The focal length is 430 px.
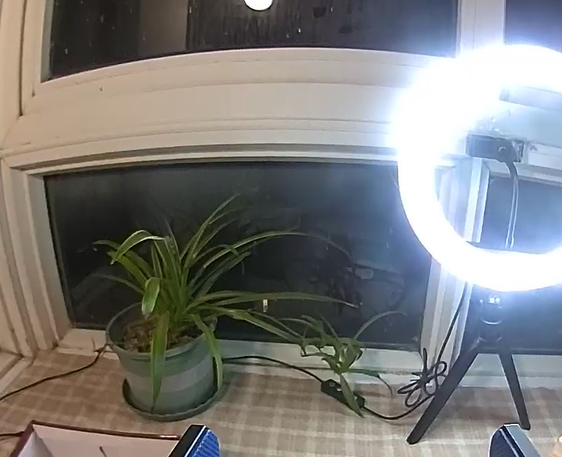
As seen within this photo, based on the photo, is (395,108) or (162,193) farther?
(162,193)

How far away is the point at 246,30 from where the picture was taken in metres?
0.514

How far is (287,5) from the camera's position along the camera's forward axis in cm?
49.8

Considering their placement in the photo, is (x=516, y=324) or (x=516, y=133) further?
(x=516, y=324)

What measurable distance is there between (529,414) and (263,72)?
22.90 inches

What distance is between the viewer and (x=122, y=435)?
0.361 m

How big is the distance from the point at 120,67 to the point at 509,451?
0.599 meters

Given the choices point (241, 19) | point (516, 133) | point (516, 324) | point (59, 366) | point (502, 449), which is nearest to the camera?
point (502, 449)

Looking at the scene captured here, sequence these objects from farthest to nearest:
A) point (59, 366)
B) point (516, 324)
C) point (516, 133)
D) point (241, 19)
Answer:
point (59, 366) → point (516, 324) → point (241, 19) → point (516, 133)

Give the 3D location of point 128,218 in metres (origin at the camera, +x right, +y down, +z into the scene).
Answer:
(-0.241, -0.023, 0.644)

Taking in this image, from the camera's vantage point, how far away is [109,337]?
20.24 inches

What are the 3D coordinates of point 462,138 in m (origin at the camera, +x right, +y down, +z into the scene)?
(0.208, -0.114, 0.465)

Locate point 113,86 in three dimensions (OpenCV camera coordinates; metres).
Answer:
(-0.234, -0.203, 0.536)

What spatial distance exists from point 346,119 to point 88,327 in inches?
22.67

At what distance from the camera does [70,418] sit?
0.515 meters

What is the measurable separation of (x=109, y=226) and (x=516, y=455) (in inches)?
26.30

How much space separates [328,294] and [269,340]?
4.91 inches

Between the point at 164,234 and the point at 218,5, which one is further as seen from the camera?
the point at 164,234

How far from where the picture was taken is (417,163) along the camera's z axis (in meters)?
0.380

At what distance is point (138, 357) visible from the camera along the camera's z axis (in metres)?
0.474

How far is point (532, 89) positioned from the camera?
0.441 m

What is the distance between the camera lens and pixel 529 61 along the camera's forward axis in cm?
31.7
